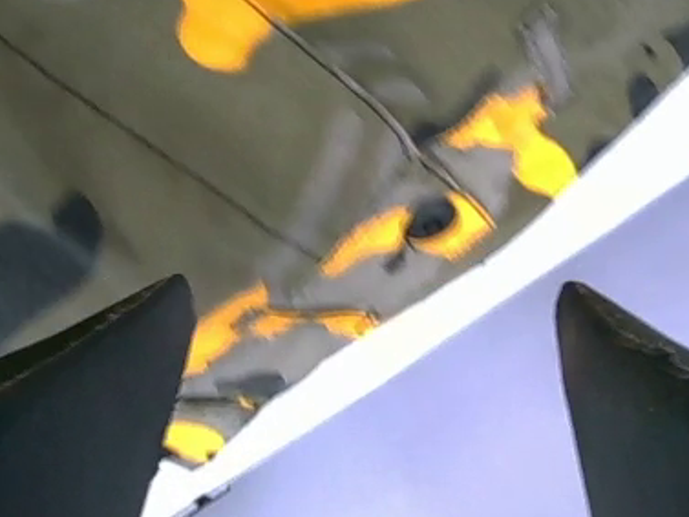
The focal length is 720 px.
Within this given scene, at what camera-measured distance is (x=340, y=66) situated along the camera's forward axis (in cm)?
18.0

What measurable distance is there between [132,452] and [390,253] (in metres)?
0.120

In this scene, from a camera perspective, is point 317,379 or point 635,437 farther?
point 317,379

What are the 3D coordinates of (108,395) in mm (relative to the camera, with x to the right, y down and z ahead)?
(-36, 21, 113)

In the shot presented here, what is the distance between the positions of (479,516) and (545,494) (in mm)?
32

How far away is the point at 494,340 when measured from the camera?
0.331m

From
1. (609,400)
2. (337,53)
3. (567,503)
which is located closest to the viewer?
(609,400)

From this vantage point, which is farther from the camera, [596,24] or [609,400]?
[596,24]

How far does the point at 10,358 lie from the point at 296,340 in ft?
0.475

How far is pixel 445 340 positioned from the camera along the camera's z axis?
1.049 ft

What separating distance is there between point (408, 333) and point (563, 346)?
0.166 meters

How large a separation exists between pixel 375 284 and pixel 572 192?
0.097 m

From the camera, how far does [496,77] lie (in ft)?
0.619

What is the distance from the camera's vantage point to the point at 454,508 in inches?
13.02

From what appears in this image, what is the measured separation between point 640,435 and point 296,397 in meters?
0.232

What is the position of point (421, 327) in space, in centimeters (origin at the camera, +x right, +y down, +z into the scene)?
(3.3, 3.0, 30.9)

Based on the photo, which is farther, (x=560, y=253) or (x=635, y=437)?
(x=560, y=253)

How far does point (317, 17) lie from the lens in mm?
170

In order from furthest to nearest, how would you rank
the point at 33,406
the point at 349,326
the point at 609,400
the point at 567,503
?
the point at 567,503
the point at 349,326
the point at 609,400
the point at 33,406

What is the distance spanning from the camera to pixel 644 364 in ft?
0.321

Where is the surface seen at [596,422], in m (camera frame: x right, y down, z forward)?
(0.043, 0.028, 0.119)

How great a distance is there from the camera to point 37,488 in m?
0.092

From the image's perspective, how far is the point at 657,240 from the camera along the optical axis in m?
0.315
